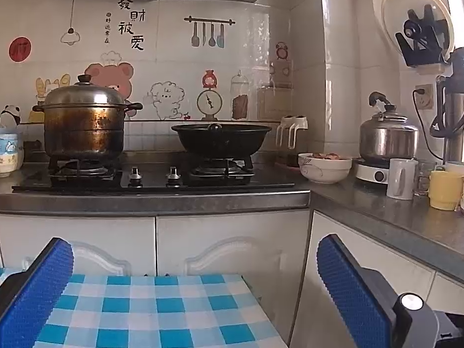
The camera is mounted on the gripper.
**Question:** Which direction, right or left in the image, do you nudge the black wok to move it farther from the kettle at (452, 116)?
**Answer:** Left

**Question:** Two claims: the black wok is to the left of the kettle, or the black wok is to the right of the kettle, from the camera's view. Which direction appears in the false claim: left or right?
**Answer:** Right

**Question:** Laying a cloth over one half of the frame, right or left, which half leaves the large browned steel pot at (84, 116) uncovered?
**Answer:** Right

